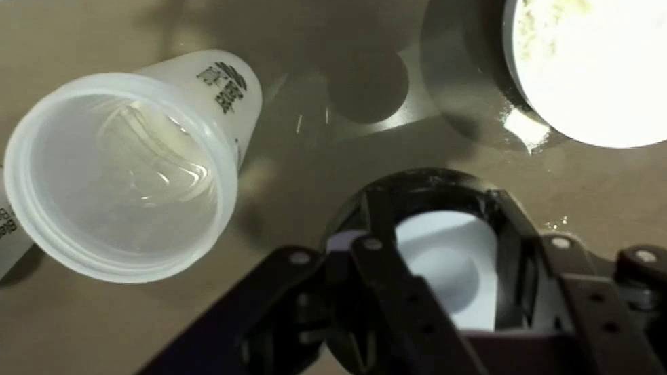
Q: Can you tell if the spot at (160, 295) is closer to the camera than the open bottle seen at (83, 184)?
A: No.
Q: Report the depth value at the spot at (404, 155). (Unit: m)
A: 0.404 m or so.
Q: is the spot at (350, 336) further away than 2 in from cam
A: Yes.
